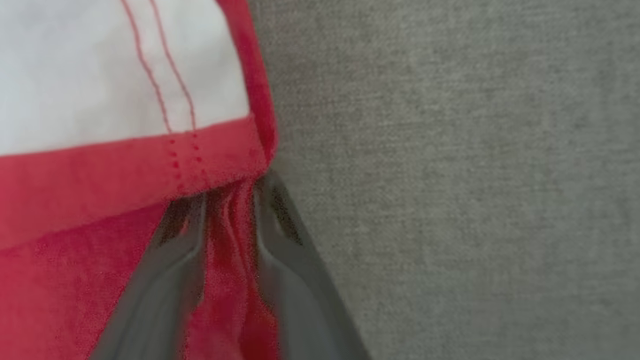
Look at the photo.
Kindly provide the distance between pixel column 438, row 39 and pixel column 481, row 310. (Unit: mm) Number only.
60
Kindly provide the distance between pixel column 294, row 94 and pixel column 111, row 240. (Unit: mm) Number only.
53
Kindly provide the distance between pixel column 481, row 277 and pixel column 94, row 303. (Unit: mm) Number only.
87
